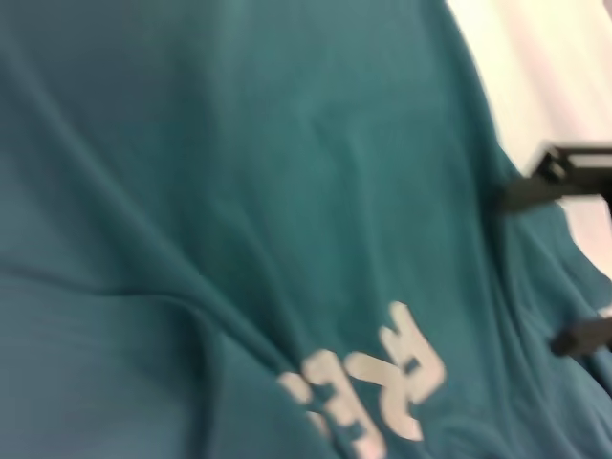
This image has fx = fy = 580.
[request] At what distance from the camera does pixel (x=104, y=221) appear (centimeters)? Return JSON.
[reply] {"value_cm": 22.8}
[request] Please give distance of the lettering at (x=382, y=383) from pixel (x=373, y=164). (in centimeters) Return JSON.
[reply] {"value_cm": 12.7}
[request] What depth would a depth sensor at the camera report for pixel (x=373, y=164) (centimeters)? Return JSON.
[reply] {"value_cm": 34.1}
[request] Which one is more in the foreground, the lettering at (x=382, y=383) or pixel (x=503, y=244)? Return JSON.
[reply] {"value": "lettering at (x=382, y=383)"}
